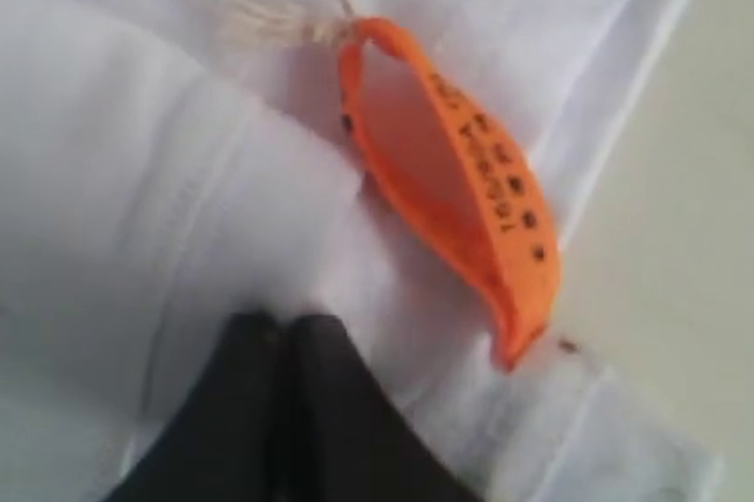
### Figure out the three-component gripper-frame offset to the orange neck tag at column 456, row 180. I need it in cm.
Right 2.3 cm, up 2.4 cm, forward 1.3 cm.

